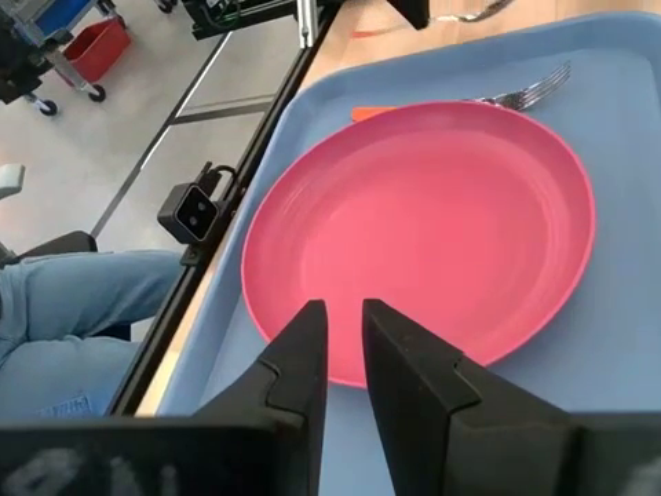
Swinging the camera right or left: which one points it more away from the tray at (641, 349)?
Left.
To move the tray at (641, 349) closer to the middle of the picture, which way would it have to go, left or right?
Left.
